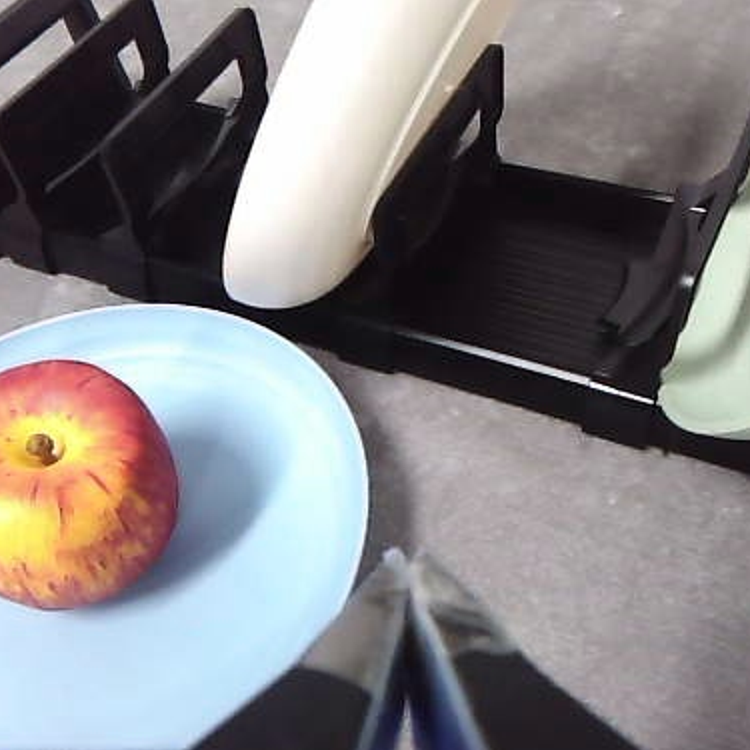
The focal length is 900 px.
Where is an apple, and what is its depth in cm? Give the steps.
Pixel: (55, 471)
Edges: (11, 368), (94, 600)
Apparent span = √((94 − 11)² + (600 − 368)²) = 246 px
Real span ≈ 7.6 cm
Distance from the camera = focal length × real span ÷ apparent span = 900 × 7.6 ÷ 246 = 27.8 cm
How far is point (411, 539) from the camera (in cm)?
30.5
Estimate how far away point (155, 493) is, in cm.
28.0
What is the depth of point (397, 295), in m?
0.341
